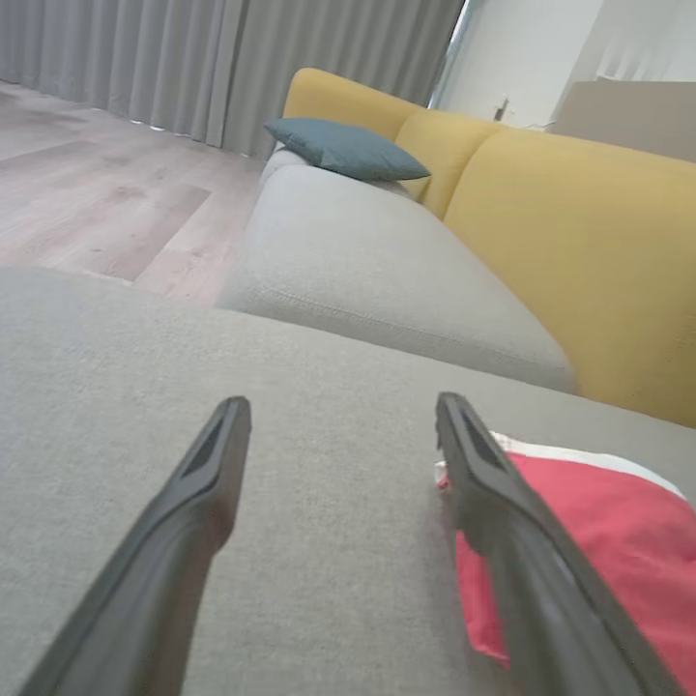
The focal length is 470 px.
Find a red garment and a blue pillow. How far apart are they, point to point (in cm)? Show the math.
Red garment: pixel (634, 525), depth ≈ 23.3 cm
Blue pillow: pixel (342, 148), depth ≈ 163.0 cm
Gap across the image ≈ 85.4 cm
Depth gap = 163.0 - 23.3 = 139.7 cm
Straight-line distance = sqrt(gap across the image^2 + depth gap^2) = sqrt(85.4^2 + 139.7^2) = 163.7 cm
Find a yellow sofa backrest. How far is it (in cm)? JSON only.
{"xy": [694, 276], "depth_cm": 64.6}
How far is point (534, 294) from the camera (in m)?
0.996
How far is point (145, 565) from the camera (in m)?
0.064
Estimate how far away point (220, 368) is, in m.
0.358
